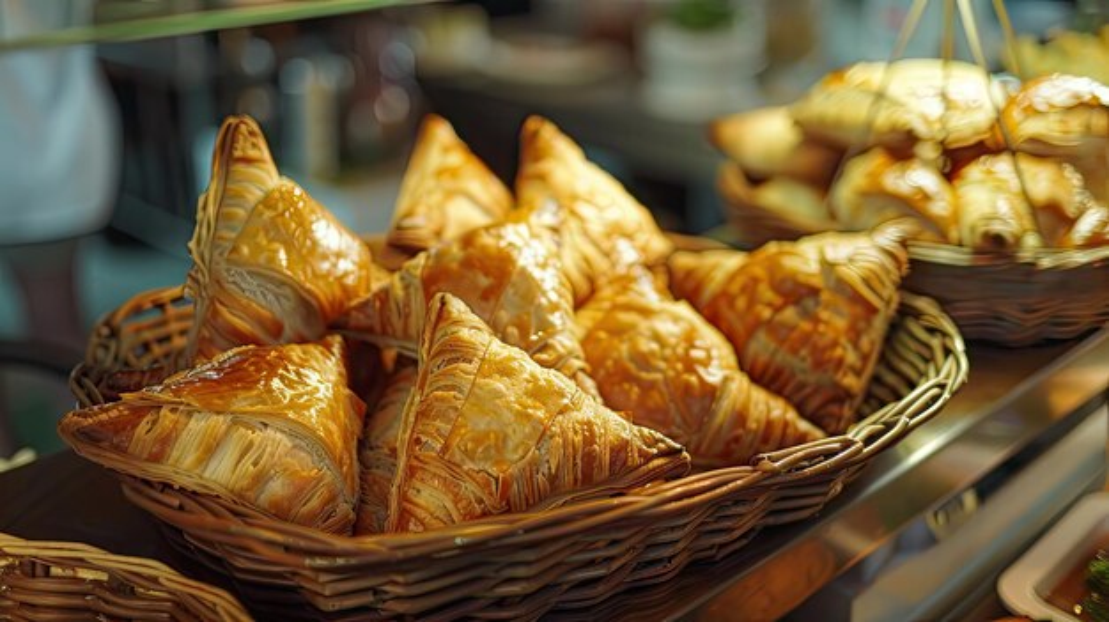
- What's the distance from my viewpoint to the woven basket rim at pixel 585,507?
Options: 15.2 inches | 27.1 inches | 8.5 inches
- 27.1 inches
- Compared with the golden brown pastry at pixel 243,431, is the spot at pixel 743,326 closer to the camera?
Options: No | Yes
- No
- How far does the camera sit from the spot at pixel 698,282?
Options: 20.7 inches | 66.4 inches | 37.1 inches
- 37.1 inches
